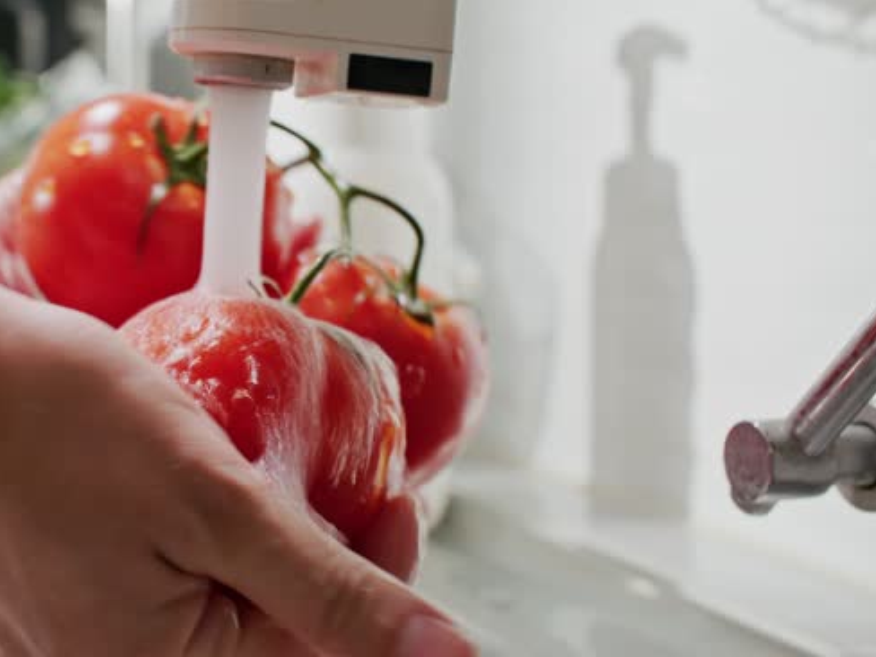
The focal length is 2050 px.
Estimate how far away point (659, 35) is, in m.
0.796
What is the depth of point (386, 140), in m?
0.792
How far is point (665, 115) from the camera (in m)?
0.795
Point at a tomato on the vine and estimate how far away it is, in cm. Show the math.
Pixel: (131, 205)
Endpoints: (20, 212), (289, 198)
Size in the image = √((289 − 20)² + (212 − 198)²) = 269 px
True size ≈ 7.3 cm
Distance from the camera = focal length × true size ÷ size in the image = 2050 × 7.3 ÷ 269 = 55.6 cm
